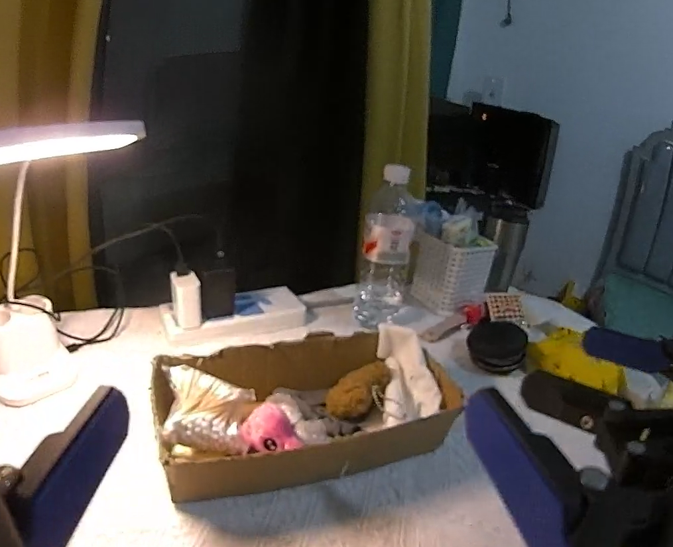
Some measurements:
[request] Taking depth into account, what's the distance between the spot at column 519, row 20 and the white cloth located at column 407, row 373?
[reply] approx. 222.7 centimetres
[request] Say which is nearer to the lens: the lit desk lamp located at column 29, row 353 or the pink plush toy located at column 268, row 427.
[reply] the pink plush toy
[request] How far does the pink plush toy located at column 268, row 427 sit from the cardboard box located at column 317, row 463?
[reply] approx. 4.9 centimetres
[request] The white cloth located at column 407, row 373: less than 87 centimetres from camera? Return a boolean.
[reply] true
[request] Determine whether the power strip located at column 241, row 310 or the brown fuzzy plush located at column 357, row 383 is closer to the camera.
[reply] the brown fuzzy plush
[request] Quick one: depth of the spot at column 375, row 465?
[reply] approx. 33.5 centimetres
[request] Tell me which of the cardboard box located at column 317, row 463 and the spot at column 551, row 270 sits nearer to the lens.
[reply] the cardboard box located at column 317, row 463
